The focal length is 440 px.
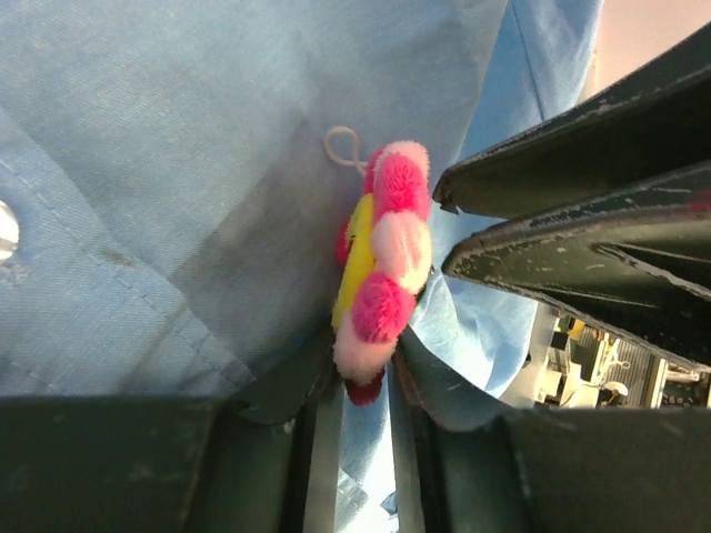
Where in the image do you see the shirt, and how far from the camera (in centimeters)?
[167, 167], 8.0 centimeters

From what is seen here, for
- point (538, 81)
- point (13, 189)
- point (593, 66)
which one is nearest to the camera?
point (13, 189)

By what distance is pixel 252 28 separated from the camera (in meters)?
0.089

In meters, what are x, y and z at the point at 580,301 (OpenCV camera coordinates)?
(0.060, 0.009, 0.118)

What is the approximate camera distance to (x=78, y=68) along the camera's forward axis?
64 millimetres

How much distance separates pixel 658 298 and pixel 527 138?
57 mm

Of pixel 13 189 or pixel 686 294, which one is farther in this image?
pixel 686 294

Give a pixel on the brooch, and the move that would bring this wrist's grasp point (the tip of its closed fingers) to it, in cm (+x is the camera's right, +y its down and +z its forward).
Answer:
[378, 272], offset (0.3, -1.8, -5.2)

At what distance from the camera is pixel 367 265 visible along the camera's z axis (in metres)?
0.102

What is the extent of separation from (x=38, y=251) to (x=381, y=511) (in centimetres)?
13.3

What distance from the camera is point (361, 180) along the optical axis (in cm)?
13.4

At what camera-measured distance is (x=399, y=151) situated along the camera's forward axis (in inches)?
4.11

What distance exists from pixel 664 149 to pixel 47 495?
138 millimetres

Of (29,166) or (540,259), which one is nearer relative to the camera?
(29,166)

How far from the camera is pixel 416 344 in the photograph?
111 mm

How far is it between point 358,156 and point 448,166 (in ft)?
0.095

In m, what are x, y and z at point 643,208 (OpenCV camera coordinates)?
(0.060, -0.012, 0.091)

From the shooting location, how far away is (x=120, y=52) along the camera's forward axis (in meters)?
0.069

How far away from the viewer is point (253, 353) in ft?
0.360
